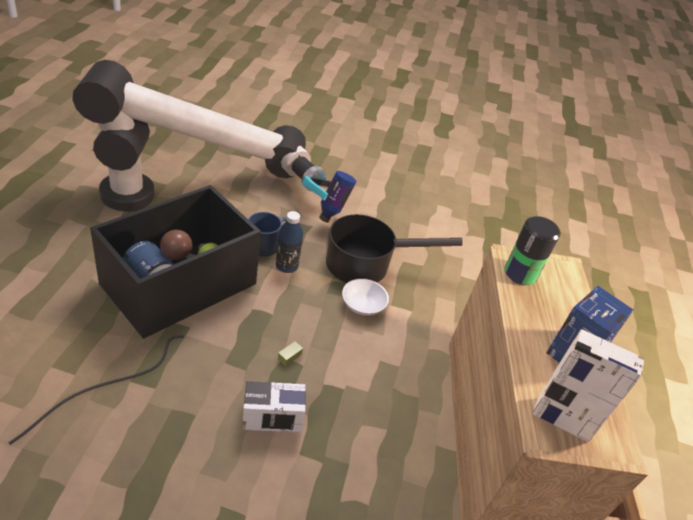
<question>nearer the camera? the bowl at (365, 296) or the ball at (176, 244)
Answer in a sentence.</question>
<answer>Between the bowl at (365, 296) and the ball at (176, 244), the lens is nearest to the ball.</answer>
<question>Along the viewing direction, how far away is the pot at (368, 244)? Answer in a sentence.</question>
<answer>The camera sees the pot at (368, 244) at a depth of 168 centimeters.</answer>
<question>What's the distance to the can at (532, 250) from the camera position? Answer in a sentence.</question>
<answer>From where the picture was taken, the can at (532, 250) is about 112 centimeters away.</answer>
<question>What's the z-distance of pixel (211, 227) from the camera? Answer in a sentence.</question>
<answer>The distance from the camera to pixel (211, 227) is 155 centimeters.</answer>
